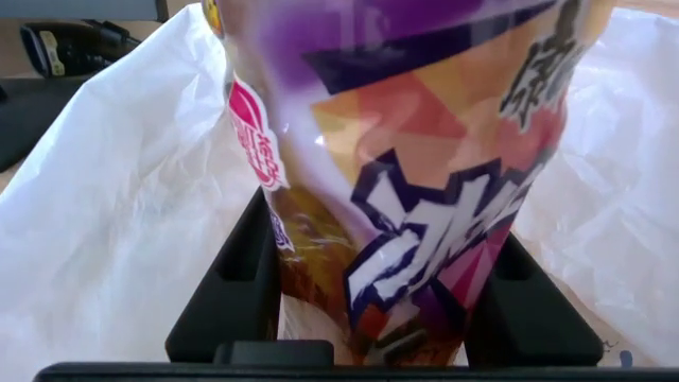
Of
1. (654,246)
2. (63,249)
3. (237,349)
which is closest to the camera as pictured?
(237,349)

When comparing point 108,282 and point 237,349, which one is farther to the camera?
point 108,282

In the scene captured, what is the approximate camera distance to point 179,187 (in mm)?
131

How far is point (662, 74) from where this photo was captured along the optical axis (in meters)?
0.10

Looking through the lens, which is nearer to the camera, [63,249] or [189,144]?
[63,249]

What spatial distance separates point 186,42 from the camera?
0.11 m

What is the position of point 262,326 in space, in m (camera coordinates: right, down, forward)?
(-0.016, 0.028, 0.072)

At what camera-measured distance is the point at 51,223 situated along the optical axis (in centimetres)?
8.8

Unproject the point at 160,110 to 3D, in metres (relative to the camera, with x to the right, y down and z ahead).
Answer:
(-0.059, -0.027, 0.115)

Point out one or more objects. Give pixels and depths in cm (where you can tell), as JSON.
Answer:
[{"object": "bag", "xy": [127, 181], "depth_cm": 11.1}, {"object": "bottle", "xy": [424, 181]}]

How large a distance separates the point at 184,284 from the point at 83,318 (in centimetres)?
4.3

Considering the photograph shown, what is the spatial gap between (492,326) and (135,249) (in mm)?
110

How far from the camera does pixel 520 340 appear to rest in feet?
0.21

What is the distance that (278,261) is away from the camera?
0.09 meters

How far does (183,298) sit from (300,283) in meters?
0.08

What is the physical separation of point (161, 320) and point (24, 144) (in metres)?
0.27

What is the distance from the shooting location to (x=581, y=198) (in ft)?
0.41

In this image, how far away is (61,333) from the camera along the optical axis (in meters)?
0.09
